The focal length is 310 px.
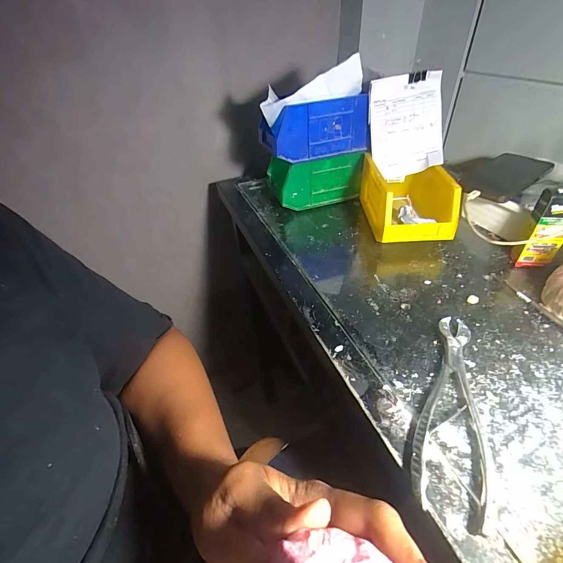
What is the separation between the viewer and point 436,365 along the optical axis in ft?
1.04

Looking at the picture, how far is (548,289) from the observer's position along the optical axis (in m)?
0.36

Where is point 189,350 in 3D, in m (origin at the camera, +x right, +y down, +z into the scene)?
(-0.110, 0.083, 0.377)

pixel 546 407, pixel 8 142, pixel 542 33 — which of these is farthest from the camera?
pixel 542 33

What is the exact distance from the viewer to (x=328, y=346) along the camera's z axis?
0.35m

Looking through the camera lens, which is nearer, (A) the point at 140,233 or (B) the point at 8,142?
(B) the point at 8,142

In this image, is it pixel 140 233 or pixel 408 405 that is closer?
pixel 408 405

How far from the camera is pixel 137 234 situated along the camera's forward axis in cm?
72.6

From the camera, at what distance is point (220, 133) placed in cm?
68.8

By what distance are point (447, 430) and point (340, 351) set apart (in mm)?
118

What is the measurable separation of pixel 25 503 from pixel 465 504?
28.6 cm

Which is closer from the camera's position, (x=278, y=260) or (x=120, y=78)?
(x=278, y=260)

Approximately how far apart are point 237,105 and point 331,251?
1.389 feet

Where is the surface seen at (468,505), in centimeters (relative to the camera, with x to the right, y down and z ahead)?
(13.9, 16.6, 23.2)

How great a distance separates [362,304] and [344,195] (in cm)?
26.5

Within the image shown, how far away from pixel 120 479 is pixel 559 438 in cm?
35.5

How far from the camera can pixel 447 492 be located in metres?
0.24

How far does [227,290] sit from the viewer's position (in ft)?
2.96

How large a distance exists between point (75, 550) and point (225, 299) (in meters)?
0.73

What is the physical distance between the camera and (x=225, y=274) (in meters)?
0.88

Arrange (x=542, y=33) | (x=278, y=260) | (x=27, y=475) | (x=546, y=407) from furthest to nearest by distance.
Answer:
(x=542, y=33), (x=278, y=260), (x=546, y=407), (x=27, y=475)

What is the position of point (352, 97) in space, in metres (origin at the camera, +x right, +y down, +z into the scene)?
(0.105, -0.272, 0.462)

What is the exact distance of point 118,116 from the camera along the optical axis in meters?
0.59
